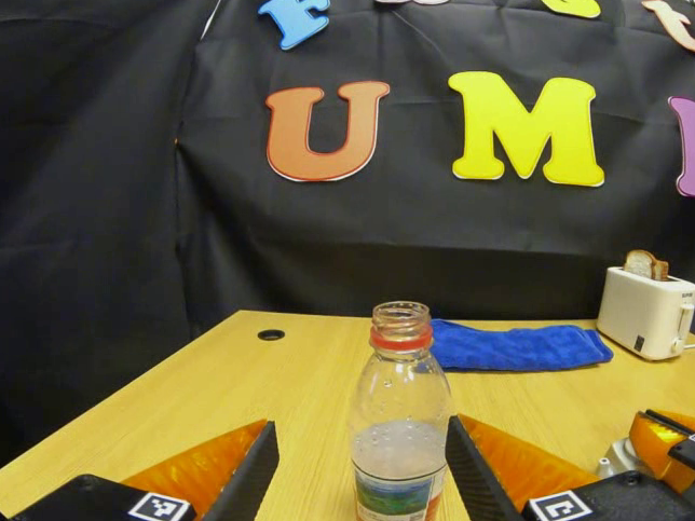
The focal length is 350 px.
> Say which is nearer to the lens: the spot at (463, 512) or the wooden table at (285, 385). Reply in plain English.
The spot at (463, 512), it seems.
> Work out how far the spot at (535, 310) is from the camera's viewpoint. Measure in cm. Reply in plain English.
Around 65.1 cm.
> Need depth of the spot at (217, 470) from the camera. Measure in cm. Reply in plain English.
Somewhere near 9.5 cm.
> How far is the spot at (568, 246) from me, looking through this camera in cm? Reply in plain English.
Depth: 60.1 cm.
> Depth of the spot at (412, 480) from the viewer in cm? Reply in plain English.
I'd say 13.5 cm.
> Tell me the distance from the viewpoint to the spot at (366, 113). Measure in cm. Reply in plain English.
The spot at (366, 113) sits about 68.0 cm away.
